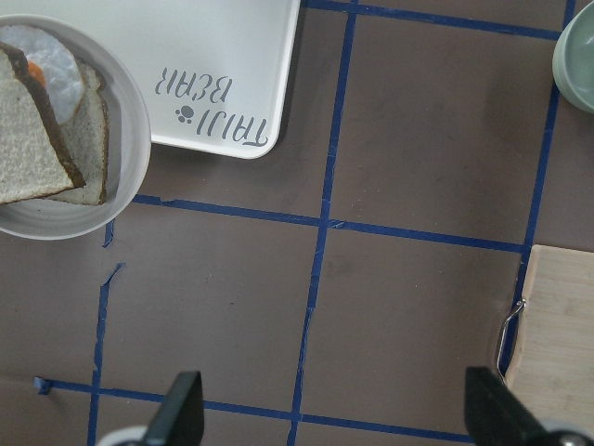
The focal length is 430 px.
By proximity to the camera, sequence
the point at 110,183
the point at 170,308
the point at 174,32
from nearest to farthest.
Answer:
1. the point at 110,183
2. the point at 174,32
3. the point at 170,308

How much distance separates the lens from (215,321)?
1.676ft

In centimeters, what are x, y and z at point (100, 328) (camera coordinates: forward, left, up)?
(51.2, 23.5, -12.4)

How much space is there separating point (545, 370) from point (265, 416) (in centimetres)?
33.4

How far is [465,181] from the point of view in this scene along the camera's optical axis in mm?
491

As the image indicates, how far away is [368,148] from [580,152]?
0.784 ft

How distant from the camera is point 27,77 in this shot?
0.327 m

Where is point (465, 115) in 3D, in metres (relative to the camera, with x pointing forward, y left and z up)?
(0.483, -0.188, 0.122)

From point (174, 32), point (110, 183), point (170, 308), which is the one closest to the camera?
point (110, 183)

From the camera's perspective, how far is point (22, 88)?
32.0cm

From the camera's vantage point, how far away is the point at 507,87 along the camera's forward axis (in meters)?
0.479

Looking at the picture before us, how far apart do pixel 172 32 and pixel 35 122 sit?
212mm

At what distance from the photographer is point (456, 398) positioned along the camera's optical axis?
51.7 cm

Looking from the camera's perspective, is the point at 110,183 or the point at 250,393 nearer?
the point at 110,183

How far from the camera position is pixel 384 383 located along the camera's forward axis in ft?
1.695

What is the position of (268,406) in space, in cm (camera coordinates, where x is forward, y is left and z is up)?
(52.2, 3.5, -22.0)

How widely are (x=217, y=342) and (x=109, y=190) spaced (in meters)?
0.225

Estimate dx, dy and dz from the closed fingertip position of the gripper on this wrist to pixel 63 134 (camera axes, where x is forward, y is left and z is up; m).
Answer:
(0.189, 0.203, 0.131)

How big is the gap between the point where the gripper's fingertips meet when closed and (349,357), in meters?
0.371

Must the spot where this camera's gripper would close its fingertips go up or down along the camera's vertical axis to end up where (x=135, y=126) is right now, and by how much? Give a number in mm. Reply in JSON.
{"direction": "up", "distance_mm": 143}

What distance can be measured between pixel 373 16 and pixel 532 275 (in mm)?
341

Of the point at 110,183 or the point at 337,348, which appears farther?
the point at 337,348

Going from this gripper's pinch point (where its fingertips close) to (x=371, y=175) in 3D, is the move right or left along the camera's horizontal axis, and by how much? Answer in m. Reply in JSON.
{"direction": "right", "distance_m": 0.072}

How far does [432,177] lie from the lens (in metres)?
0.491

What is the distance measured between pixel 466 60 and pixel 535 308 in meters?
0.291

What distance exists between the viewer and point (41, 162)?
1.083 ft
